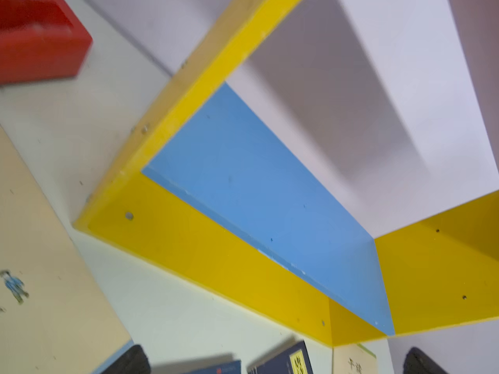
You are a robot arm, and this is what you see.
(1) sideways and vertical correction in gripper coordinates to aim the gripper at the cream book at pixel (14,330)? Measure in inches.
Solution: left 8.7 / down 3.9
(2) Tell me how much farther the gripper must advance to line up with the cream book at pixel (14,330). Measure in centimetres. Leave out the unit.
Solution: 9.2
